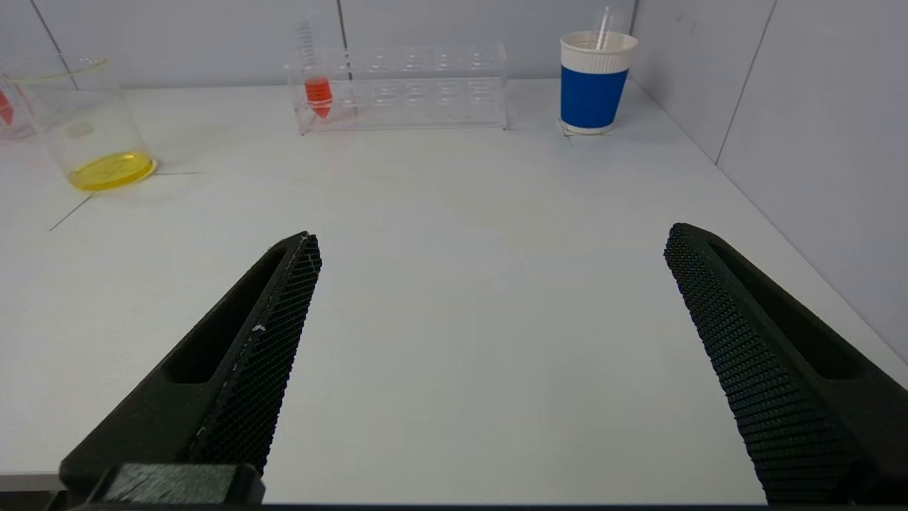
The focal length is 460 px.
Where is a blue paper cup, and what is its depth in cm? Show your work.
Position in the image: (594, 68)
Endpoints: (599, 49), (599, 133)
Apparent size = 133 - 49 = 84 px
Physical size: about 8.8 cm
Depth = focal length * physical size / apparent size = 460 * 8.8 / 84 = 48.2 cm
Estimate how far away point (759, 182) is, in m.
0.39
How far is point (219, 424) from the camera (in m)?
0.07
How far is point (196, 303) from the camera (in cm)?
31.2
